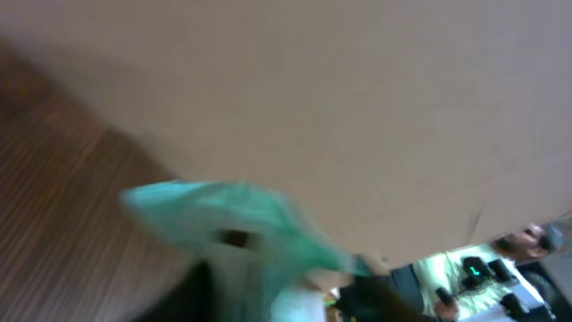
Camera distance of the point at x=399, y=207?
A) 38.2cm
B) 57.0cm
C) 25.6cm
A
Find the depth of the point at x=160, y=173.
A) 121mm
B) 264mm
B
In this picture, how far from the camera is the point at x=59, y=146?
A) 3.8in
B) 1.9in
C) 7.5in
C
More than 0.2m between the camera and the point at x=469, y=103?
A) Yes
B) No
A
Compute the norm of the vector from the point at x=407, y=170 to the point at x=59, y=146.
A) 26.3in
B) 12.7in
B
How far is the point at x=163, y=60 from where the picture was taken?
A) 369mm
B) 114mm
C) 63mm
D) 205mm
D
